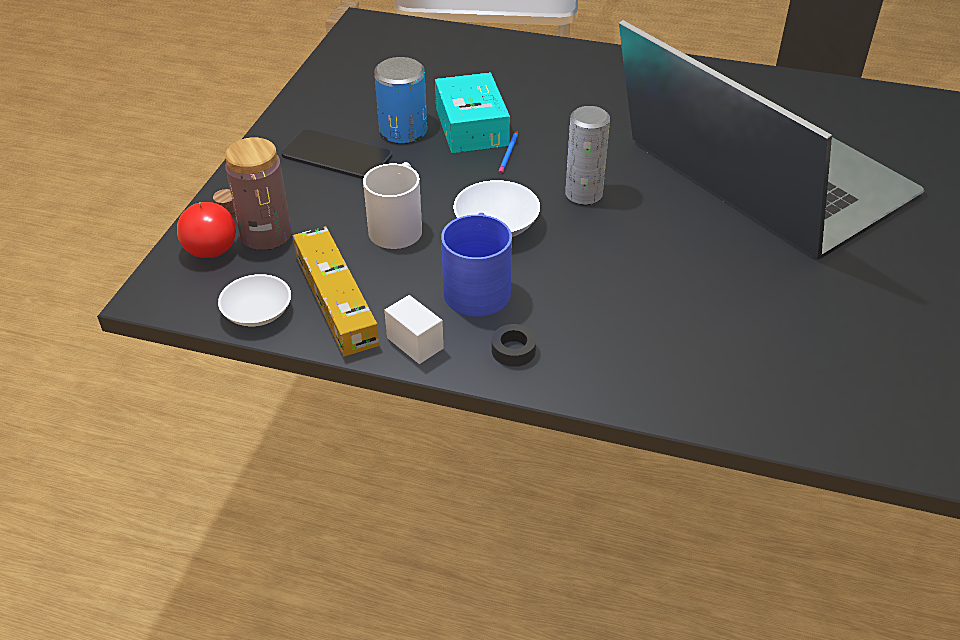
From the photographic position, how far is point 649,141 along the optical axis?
151.2cm

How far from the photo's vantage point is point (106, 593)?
1819mm

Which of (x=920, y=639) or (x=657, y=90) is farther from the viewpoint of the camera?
(x=920, y=639)

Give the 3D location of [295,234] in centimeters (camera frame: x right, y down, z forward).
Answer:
(-24.1, -11.2, 133.9)

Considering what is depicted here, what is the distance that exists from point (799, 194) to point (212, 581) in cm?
121.2

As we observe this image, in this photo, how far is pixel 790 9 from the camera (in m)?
2.602

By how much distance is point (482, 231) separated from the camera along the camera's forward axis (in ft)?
4.239

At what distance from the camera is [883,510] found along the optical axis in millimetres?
1941

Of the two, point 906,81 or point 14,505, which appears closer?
point 14,505

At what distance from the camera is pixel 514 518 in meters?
1.931

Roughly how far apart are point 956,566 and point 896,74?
1755mm

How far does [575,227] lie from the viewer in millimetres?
1408

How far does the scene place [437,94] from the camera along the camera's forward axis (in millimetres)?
1586

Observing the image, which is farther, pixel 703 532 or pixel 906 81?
pixel 906 81

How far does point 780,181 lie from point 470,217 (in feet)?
1.311

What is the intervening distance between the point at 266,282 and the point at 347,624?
743 mm

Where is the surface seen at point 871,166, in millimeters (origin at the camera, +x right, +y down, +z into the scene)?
(569, -223, 1488)
